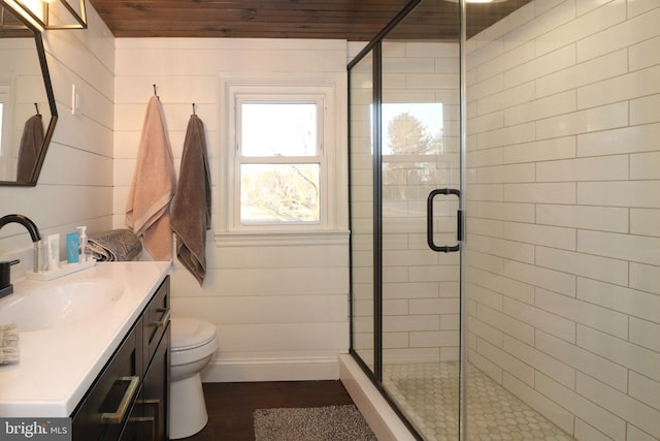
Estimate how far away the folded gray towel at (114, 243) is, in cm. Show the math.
Edges: (86, 246), (142, 246)
Physical size ≈ 27.9 cm
Size in pixels = 142 - 86 = 56 px
Focal length ≈ 390 px
Distance = focal length × physical size / size in pixels = 390 × 27.9 / 56 = 194.3 cm
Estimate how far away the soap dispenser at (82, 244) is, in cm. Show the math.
Edges: (81, 226), (83, 262)
Physical size ≈ 14.9 cm
Size in pixels = √((83 - 81)² + (262 - 226)²) = 36 px
Distance = focal length × physical size / size in pixels = 390 × 14.9 / 36 = 161.4 cm
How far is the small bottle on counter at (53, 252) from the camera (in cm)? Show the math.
Edges: (52, 234), (53, 270)
Physical size ≈ 13.1 cm
Size in pixels = √((53 - 52)² + (270 - 234)²) = 36 px
Distance = focal length × physical size / size in pixels = 390 × 13.1 / 36 = 141.9 cm
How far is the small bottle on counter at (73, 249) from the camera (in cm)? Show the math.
Edges: (72, 232), (72, 263)
Physical size ≈ 12.3 cm
Size in pixels = 263 - 232 = 31 px
Distance = focal length × physical size / size in pixels = 390 × 12.3 / 31 = 154.7 cm
